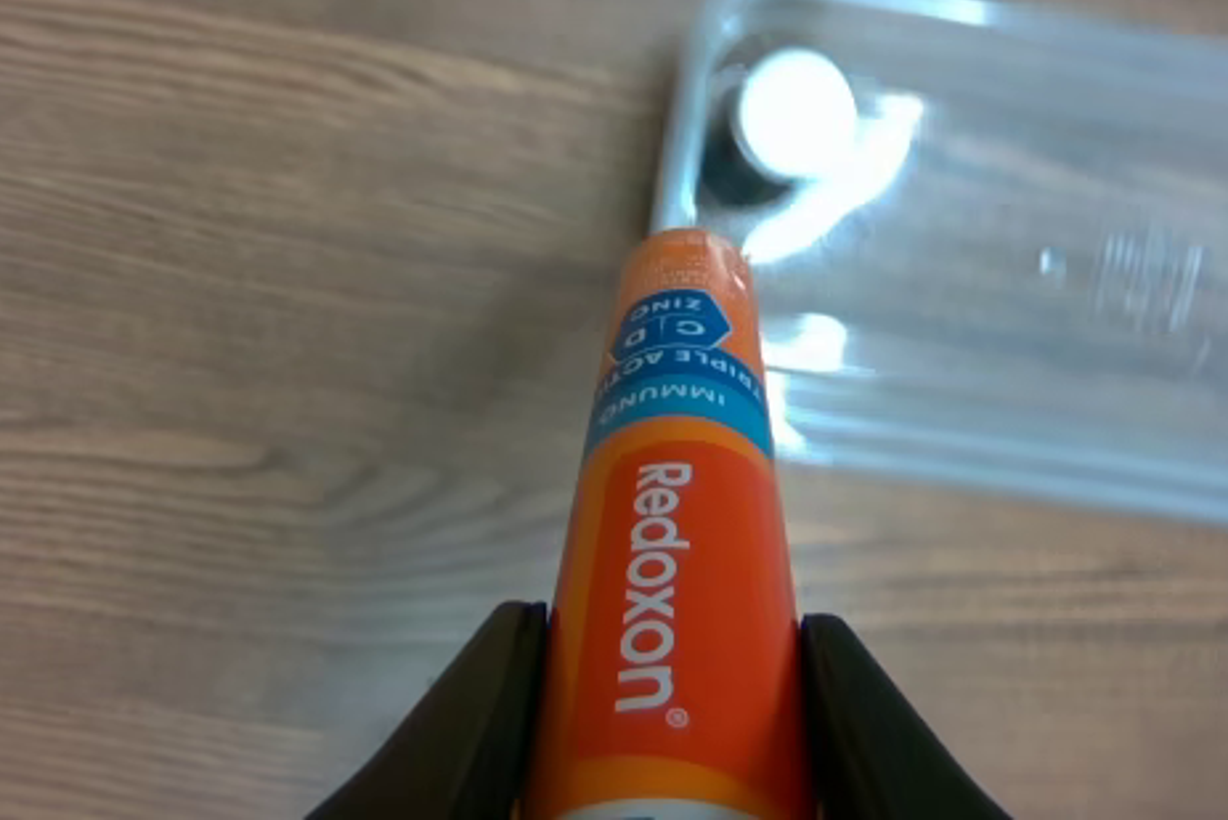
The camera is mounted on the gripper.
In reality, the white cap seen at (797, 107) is 1.2 inches wide.
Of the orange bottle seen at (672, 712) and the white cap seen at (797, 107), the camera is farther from the white cap.
